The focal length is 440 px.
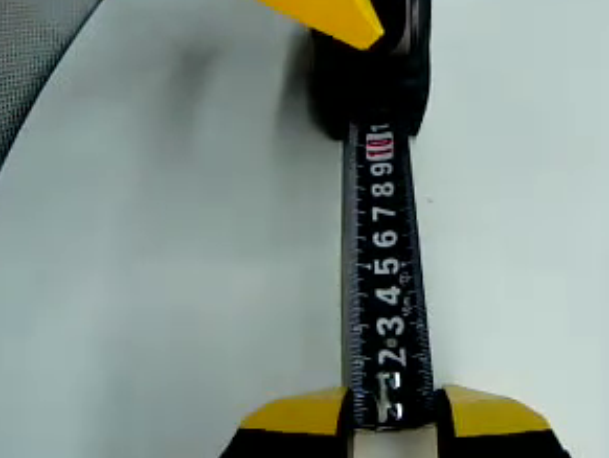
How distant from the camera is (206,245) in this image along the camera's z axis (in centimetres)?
16.8

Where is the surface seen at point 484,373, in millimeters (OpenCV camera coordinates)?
(54, 46, 125)

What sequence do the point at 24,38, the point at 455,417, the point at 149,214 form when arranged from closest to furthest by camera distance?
the point at 455,417 → the point at 149,214 → the point at 24,38

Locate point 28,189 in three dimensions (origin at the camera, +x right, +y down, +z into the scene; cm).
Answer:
(-15.1, -1.6, 20.6)

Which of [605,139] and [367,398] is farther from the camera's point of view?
[605,139]

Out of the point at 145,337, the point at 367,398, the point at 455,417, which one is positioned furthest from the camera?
the point at 145,337

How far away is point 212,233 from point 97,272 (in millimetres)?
54

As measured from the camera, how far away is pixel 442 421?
9.5 centimetres

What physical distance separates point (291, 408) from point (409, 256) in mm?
59

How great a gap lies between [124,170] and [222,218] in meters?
0.063

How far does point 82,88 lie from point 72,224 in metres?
0.101

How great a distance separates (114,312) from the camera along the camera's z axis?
6.35 inches

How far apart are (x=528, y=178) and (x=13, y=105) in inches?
12.48

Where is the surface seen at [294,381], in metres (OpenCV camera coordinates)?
(-0.005, 0.049, 0.137)

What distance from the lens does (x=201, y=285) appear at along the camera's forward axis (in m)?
0.160

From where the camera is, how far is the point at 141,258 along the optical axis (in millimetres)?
171

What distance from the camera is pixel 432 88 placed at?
18.6cm

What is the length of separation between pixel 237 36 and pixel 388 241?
163 millimetres

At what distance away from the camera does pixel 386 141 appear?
160 millimetres

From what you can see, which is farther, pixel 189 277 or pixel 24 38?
pixel 24 38

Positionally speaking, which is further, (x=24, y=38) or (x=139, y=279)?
(x=24, y=38)

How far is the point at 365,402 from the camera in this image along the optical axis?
111 millimetres

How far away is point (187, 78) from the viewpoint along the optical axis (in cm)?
22.2
